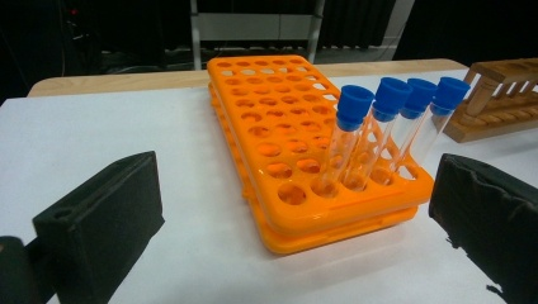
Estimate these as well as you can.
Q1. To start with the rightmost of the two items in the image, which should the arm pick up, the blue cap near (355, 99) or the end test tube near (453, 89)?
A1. The end test tube

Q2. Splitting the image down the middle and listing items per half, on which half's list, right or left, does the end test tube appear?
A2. Right

